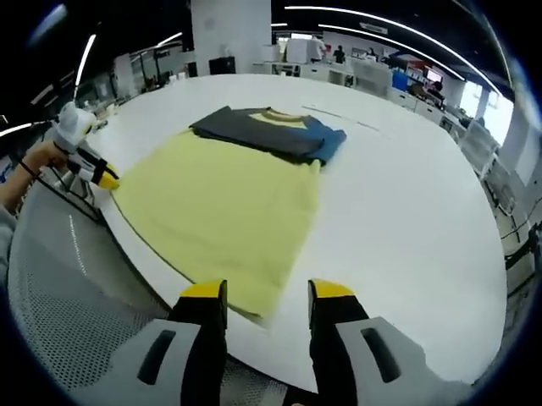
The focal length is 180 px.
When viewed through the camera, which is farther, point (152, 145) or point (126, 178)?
point (152, 145)

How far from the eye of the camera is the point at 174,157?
1.025 feet

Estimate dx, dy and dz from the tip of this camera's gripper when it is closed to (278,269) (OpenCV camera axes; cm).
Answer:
(-0.2, 1.2, 4.4)

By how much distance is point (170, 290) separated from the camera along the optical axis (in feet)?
0.507

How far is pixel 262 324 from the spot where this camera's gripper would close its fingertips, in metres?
0.058

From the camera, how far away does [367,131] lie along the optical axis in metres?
0.395

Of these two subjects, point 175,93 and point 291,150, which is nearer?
point 291,150

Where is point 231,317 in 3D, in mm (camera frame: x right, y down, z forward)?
(-35, 107, 140)

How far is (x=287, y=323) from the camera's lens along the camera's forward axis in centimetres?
13.6

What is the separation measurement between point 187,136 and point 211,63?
2660 mm

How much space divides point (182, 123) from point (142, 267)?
0.416m

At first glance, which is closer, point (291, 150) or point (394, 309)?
point (394, 309)

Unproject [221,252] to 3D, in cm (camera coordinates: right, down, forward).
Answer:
(-5.1, 5.4, 18.5)

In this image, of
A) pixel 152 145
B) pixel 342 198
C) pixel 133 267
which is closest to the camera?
pixel 133 267

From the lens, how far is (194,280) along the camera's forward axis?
0.537 feet

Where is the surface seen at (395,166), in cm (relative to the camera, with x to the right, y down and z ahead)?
(25.8, -7.5, 29.4)

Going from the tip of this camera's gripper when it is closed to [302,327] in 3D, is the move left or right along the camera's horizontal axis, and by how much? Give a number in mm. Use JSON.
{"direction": "right", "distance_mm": 20}

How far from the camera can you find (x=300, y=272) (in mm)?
170

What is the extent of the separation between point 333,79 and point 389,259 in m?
2.470

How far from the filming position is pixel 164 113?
53.0 centimetres

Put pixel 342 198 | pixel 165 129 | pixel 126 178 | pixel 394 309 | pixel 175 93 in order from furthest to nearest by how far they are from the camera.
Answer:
pixel 175 93, pixel 165 129, pixel 126 178, pixel 342 198, pixel 394 309

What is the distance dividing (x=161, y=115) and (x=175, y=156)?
377 mm

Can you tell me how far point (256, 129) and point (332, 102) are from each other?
1.239ft

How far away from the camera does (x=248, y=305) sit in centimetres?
14.7

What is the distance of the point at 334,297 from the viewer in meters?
0.080

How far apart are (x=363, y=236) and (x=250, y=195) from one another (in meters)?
0.157

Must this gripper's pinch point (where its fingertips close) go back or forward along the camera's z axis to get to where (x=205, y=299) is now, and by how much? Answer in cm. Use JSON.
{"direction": "back", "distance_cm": 4.8}
